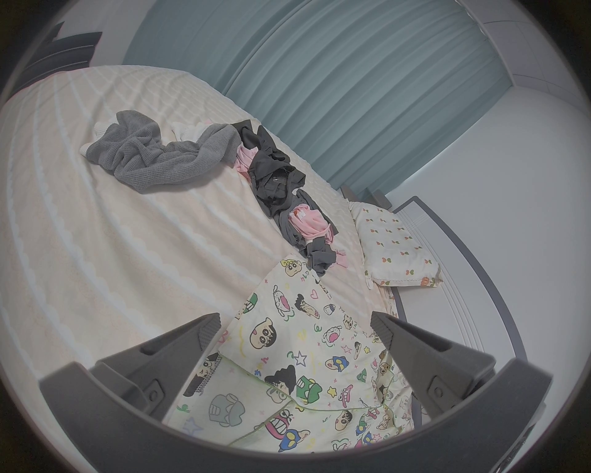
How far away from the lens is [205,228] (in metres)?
0.25

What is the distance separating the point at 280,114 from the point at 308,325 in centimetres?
139.0

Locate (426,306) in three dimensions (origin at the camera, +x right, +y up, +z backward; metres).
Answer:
(0.605, -0.321, -0.560)

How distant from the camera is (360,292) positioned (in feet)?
1.60

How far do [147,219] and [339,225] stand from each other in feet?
2.19

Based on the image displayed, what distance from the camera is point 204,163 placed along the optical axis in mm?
264

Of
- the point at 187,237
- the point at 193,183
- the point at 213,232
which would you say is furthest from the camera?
the point at 193,183

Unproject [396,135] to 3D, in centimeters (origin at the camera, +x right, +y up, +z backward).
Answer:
(86.7, 85.3, -105.9)

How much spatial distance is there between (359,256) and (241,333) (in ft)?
1.97

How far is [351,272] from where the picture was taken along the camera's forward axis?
52.8cm

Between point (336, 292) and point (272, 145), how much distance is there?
0.55m

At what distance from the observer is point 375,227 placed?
0.82 meters

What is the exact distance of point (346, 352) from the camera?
11.33 inches

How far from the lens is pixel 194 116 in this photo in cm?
42.3

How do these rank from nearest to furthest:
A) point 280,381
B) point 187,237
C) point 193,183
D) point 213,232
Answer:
point 280,381 < point 187,237 < point 213,232 < point 193,183

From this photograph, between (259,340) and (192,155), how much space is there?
34.0 cm

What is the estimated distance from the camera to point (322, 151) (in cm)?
122.6

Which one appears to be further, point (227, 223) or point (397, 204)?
point (397, 204)

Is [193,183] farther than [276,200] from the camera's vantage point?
No

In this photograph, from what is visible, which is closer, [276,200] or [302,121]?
[276,200]

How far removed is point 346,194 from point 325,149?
0.43 m

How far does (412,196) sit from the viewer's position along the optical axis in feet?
3.45

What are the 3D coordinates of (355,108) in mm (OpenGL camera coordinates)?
(467, 978, -972)
